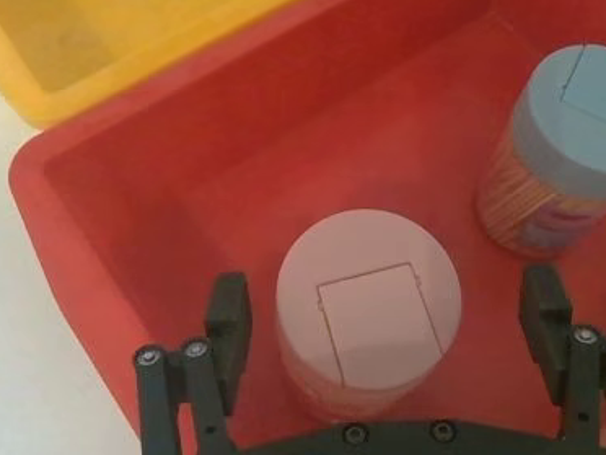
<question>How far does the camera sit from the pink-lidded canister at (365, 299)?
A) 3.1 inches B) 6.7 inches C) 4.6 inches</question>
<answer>B)</answer>
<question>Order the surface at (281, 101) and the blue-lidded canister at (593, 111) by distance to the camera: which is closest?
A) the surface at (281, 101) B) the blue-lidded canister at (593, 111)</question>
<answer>B)</answer>
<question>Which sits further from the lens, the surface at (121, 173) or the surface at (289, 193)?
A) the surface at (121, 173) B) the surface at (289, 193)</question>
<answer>B)</answer>
